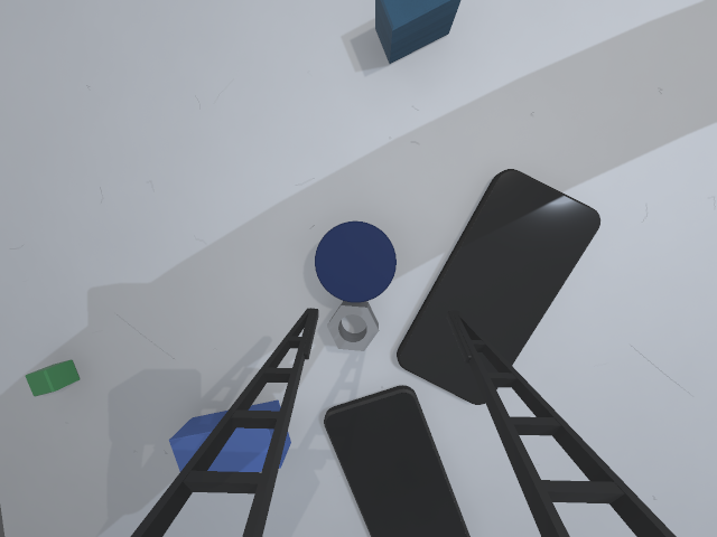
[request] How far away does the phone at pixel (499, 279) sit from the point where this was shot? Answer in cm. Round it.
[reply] 17
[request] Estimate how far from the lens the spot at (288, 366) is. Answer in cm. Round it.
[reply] 20
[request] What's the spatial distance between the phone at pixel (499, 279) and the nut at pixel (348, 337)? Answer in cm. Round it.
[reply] 11
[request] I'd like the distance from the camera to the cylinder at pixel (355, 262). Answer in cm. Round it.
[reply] 16
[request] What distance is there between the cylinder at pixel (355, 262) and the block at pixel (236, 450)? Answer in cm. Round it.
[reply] 17
